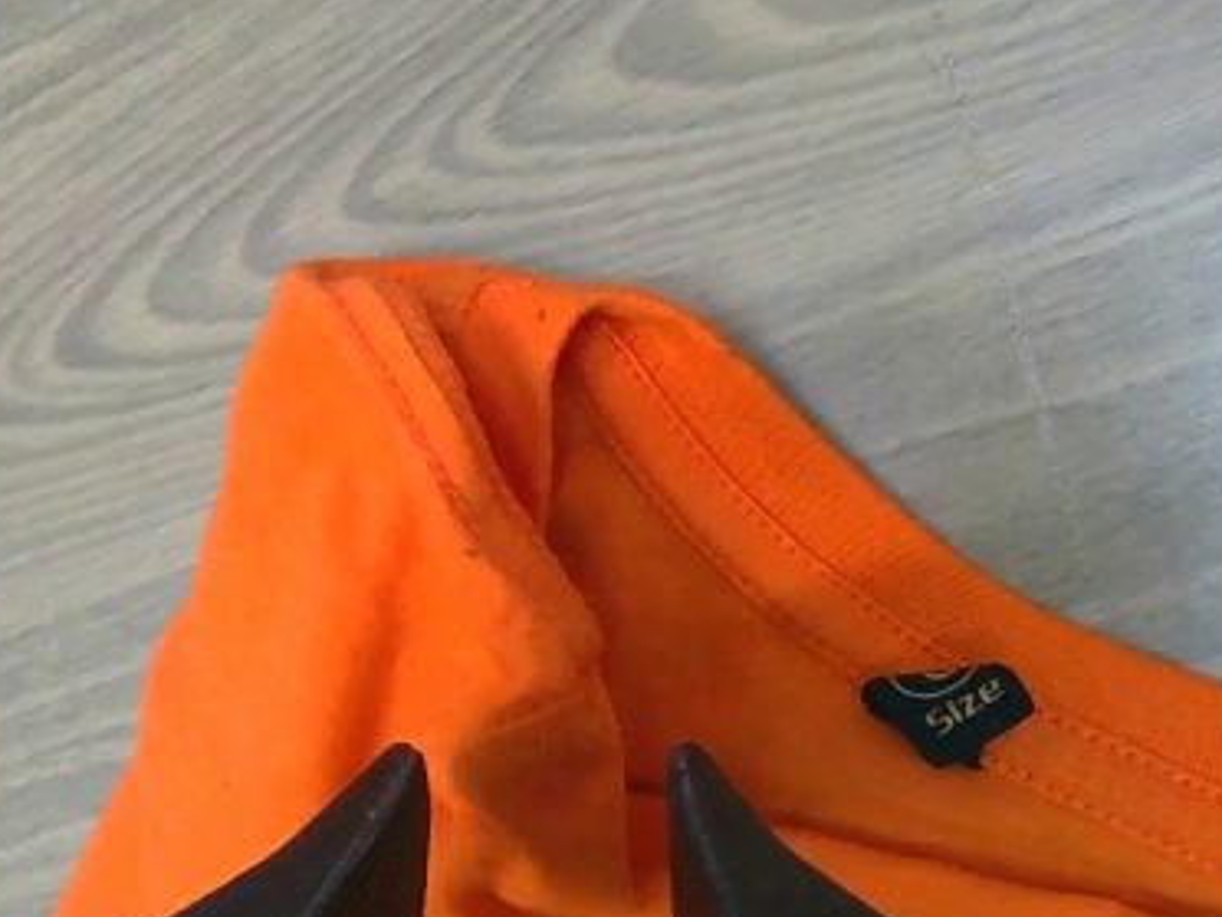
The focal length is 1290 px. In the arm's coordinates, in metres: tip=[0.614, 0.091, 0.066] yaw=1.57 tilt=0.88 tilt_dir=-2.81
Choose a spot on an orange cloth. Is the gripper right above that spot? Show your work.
Orange cloth: pixel (530, 534)
Where the gripper would land: (601, 749)
Offset right in the picture ≈ -0.009 m
Offset up in the picture ≈ 0.027 m
Picture right, in the arm's axes = (cos(yaw), sin(yaw)) = (cos(1.57), sin(1.57)) = (0.001, 1.000)
Picture up, in the arm's axes = (-sin(yaw), cos(yaw)) = (-1.000, 0.001)
Move = offset right × picture right + offset up × picture up = -0.009 × (0.001, 1.000) + 0.027 × (-1.000, 0.001) = (-0.027, -0.009) m
New position = tip + move = (0.614, 0.091) + (-0.027, -0.009) = (0.587, 0.082) m
Length of the move = √((-0.027)² + (-0.009)²) = 0.028 m
Lined up (within 0.02 m)? 0.028 ≥ 0.02, so no
